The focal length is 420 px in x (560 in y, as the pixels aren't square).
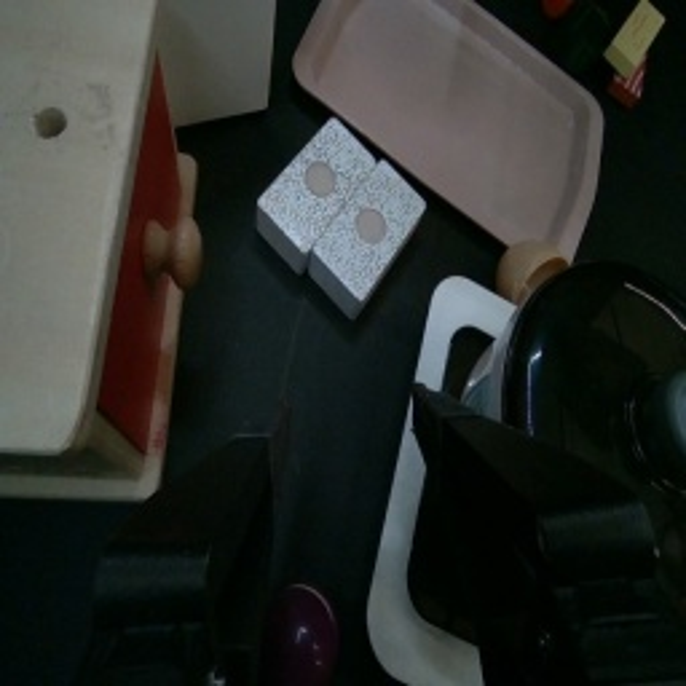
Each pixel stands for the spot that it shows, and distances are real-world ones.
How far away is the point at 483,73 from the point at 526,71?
0.115 feet

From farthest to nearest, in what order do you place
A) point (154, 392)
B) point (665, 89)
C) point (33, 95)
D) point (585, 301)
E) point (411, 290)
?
point (665, 89) > point (411, 290) > point (154, 392) > point (585, 301) > point (33, 95)

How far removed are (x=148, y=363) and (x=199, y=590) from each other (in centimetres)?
12.0

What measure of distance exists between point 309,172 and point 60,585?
0.18 meters

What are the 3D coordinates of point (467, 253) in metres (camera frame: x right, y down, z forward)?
(0.073, -0.041, 0.250)

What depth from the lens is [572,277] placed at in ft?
0.49

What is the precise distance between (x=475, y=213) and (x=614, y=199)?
11.7 cm

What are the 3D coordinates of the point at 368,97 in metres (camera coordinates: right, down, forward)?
(0.015, -0.117, 0.264)

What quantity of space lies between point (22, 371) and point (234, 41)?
160 millimetres

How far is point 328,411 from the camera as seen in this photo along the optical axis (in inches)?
8.21

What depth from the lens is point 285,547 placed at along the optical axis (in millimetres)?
189

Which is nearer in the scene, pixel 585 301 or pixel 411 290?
pixel 585 301

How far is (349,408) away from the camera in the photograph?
0.21 metres

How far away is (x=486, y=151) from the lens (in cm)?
27.3

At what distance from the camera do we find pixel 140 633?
2.72 inches

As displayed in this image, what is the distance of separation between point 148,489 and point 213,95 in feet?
0.50

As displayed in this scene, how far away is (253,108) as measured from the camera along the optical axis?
238 mm

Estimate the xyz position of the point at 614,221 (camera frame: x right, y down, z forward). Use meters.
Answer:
(0.184, -0.064, 0.283)

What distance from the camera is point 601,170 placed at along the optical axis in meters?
0.29

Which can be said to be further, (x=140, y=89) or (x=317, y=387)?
(x=317, y=387)

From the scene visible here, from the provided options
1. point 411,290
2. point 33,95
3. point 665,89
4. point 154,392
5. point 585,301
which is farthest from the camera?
point 665,89

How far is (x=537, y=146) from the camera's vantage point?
283 mm

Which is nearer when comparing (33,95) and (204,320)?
(33,95)
